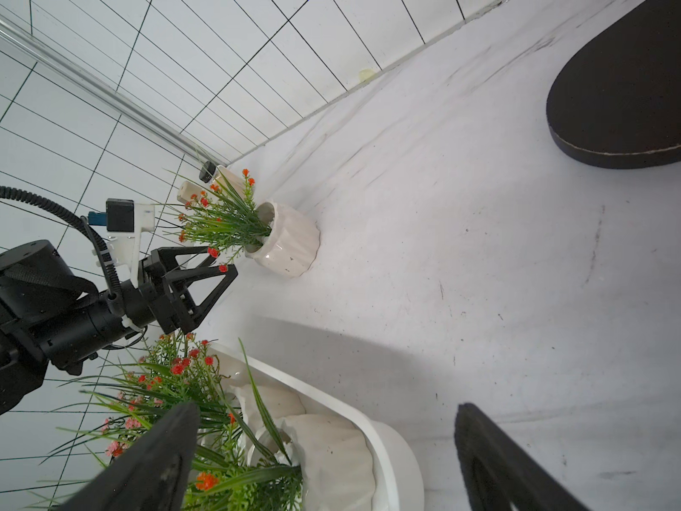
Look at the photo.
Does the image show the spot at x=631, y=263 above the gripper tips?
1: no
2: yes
2
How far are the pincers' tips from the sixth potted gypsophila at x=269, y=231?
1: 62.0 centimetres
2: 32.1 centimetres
2
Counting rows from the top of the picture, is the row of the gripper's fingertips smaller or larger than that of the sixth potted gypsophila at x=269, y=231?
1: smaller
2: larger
2
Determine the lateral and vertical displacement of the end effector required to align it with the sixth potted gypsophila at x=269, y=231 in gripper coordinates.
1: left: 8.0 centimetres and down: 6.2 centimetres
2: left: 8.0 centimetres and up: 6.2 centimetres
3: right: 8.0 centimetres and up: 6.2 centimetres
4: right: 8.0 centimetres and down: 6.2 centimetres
1
